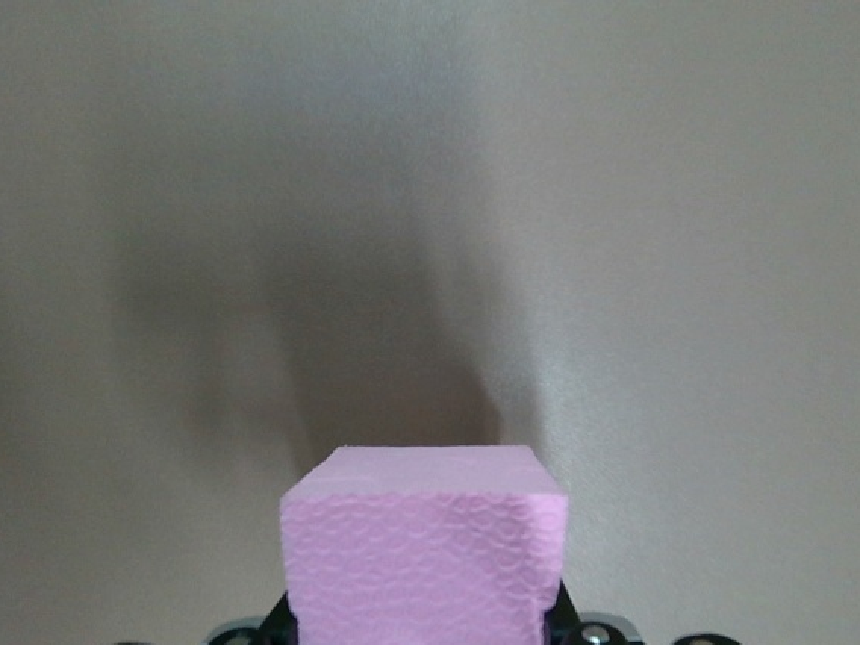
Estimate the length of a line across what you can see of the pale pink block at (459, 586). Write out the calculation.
Physical size ~ 5.7 cm
Edges: (288, 586), (557, 586)
Apparent size = 557 - 288 = 269 px
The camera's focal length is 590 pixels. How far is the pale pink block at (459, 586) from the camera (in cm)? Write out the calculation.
Distance from the camera = focal length * physical size / apparent size = 590 * 5.7 / 269 = 12.5 cm
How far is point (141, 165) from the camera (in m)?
0.199
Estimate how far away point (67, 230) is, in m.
0.199
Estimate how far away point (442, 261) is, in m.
0.207
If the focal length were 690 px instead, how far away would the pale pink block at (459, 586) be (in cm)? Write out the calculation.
Distance from the camera = focal length * physical size / apparent size = 690 * 5.7 / 269 = 14.6 cm
